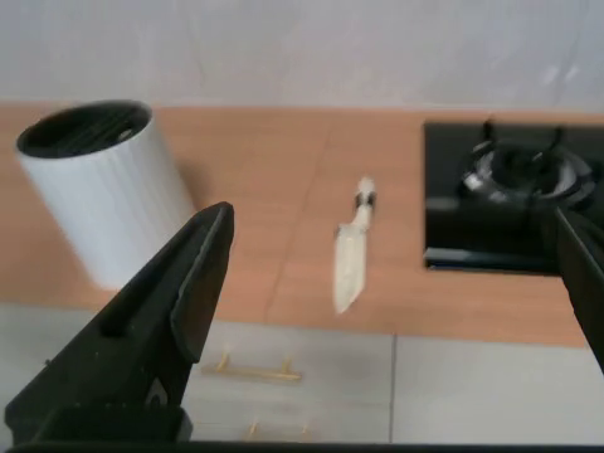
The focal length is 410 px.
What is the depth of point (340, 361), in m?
0.455
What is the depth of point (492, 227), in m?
0.597
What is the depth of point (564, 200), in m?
0.615
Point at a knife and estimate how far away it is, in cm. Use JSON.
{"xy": [352, 246], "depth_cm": 56.4}
